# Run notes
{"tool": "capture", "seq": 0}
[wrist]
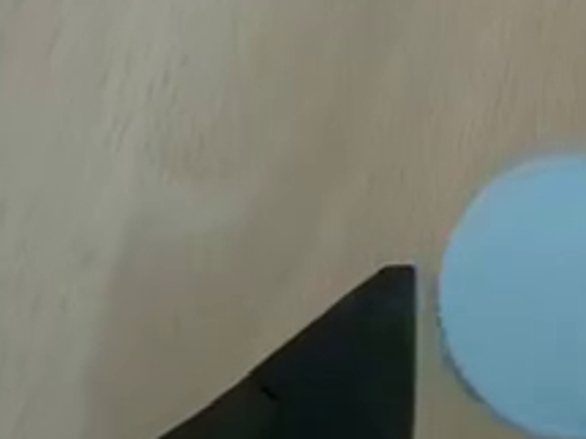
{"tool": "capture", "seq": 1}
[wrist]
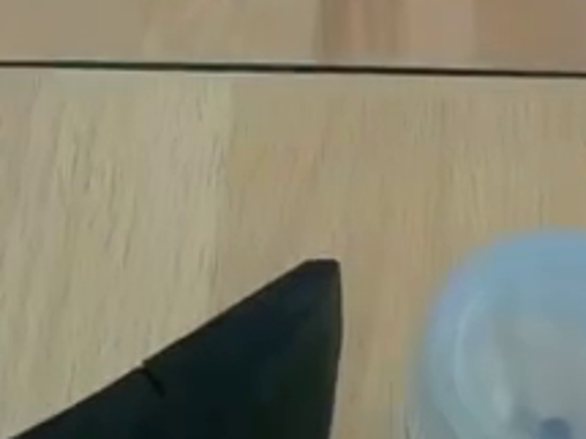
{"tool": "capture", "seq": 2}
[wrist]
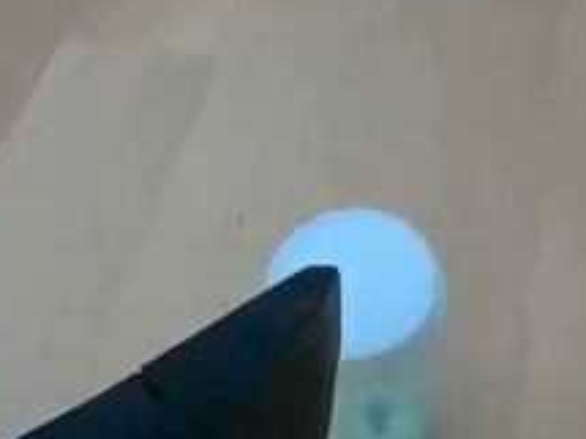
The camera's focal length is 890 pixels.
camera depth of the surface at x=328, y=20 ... 0.256 metres
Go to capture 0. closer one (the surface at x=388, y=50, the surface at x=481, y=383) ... The surface at x=481, y=383
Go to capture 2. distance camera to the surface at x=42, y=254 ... 0.225 metres
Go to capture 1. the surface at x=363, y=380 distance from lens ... 0.156 metres
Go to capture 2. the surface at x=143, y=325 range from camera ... 0.210 metres
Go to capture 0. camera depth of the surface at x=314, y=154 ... 0.149 metres
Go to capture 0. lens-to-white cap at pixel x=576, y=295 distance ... 0.082 metres
